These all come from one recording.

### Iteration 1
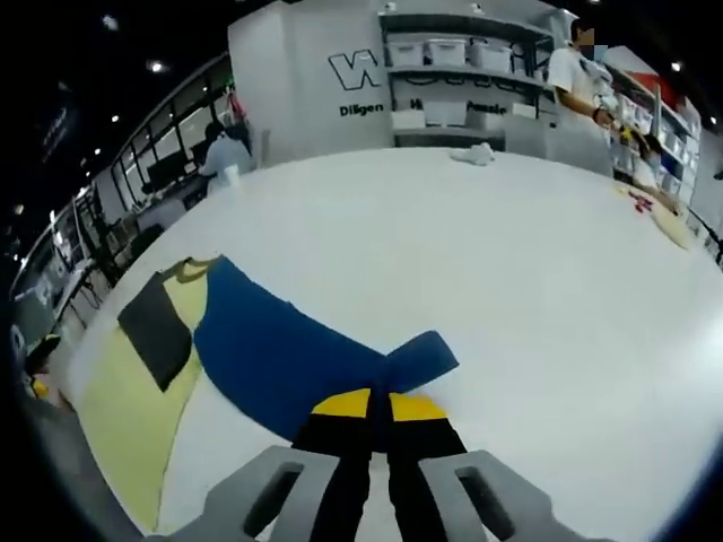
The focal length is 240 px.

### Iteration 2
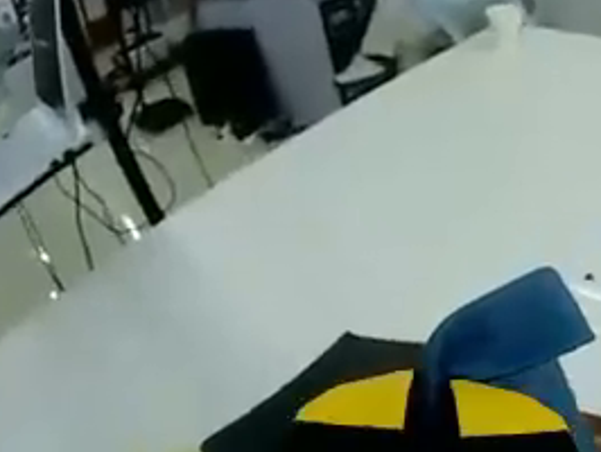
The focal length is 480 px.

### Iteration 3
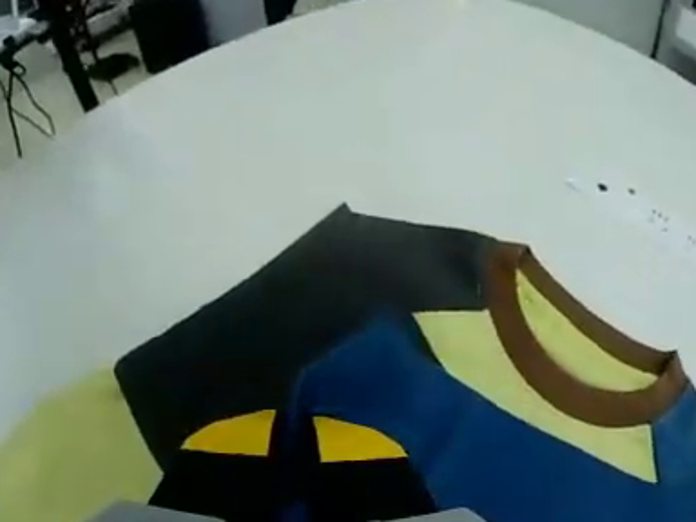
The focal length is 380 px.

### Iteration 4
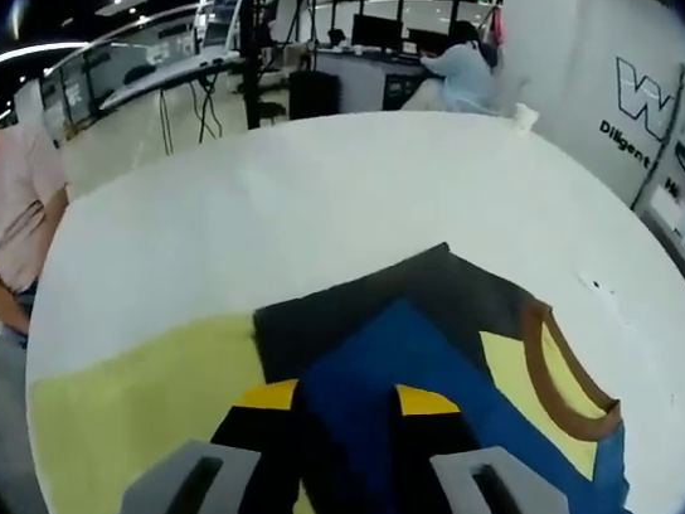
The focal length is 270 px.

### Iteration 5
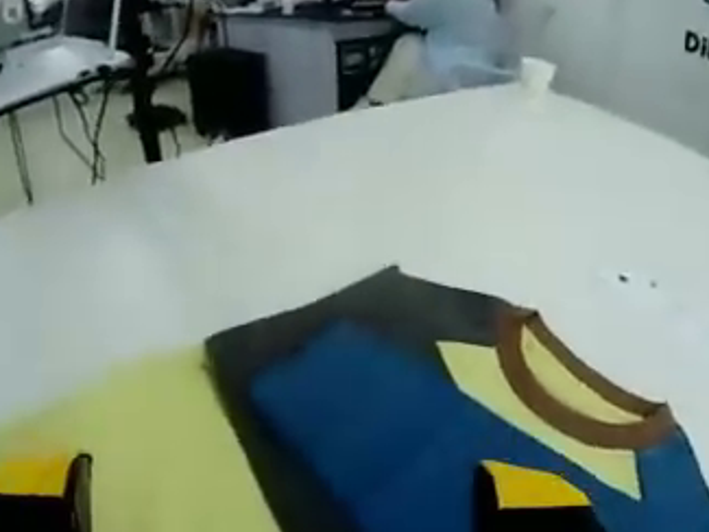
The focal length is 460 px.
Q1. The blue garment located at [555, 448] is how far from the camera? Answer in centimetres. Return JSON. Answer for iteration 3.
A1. {"estimate_cm": 14.4}

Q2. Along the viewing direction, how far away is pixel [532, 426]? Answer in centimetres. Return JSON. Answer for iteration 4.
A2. {"estimate_cm": 11.1}

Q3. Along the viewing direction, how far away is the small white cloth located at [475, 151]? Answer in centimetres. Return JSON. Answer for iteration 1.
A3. {"estimate_cm": 60.6}

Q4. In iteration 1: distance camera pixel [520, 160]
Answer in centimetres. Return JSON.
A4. {"estimate_cm": 66.2}

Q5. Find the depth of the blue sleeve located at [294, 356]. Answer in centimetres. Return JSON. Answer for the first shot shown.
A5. {"estimate_cm": 21.4}

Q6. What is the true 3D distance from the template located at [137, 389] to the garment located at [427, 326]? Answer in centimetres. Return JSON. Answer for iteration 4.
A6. {"estimate_cm": 19.4}

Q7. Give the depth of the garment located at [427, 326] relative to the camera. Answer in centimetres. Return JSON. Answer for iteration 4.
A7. {"estimate_cm": 15.9}

